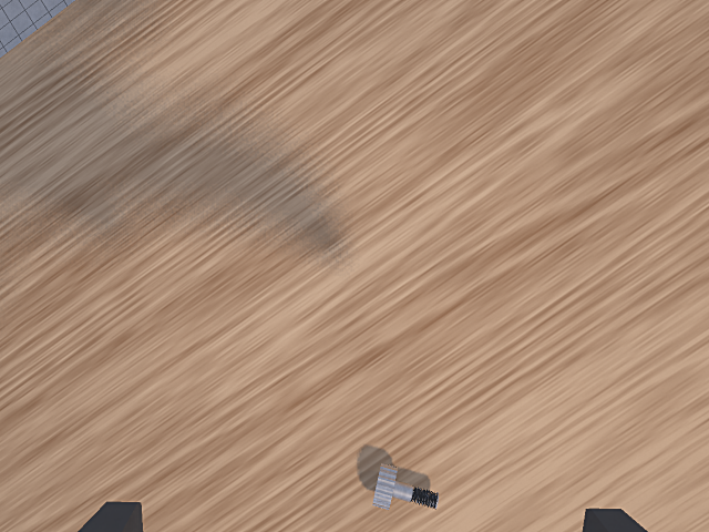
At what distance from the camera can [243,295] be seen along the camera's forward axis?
27.9cm

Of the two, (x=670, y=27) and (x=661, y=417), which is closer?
(x=661, y=417)

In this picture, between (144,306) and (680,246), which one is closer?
(680,246)

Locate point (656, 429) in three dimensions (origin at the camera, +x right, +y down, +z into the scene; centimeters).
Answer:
(13.8, 7.5, 24.9)

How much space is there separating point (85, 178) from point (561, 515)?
30.6 cm

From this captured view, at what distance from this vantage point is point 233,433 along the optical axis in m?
0.270

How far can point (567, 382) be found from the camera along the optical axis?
0.839 ft

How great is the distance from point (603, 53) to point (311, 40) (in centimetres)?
15.3

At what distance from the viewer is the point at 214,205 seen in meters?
0.287

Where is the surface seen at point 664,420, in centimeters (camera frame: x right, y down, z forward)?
(14.2, 7.1, 24.9)

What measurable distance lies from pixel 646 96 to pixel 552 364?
141 mm

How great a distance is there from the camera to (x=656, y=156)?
0.870ft

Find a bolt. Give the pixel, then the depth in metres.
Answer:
(400, 490), 0.244 metres

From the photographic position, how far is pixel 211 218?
0.287 m

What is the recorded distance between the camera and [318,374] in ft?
0.882

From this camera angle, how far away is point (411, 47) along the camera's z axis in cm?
28.7

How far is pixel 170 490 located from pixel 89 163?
0.620 ft
